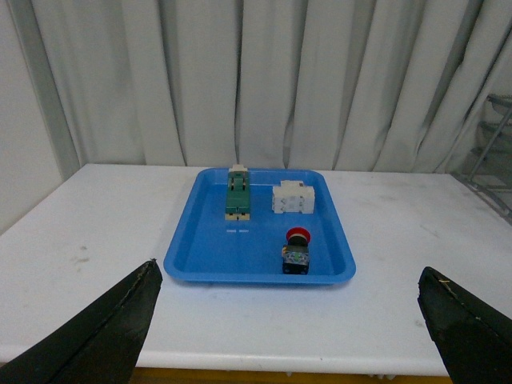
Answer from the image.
**Question:** Camera-to-button at [298, 247] range? Reply in plain English.
**Answer:** I'd estimate 45.8 cm.

**Question:** Lateral offset, tool tip to the button at [298, 247]? Reply in plain English.
**Answer:** Estimate: 5.2 cm to the right.

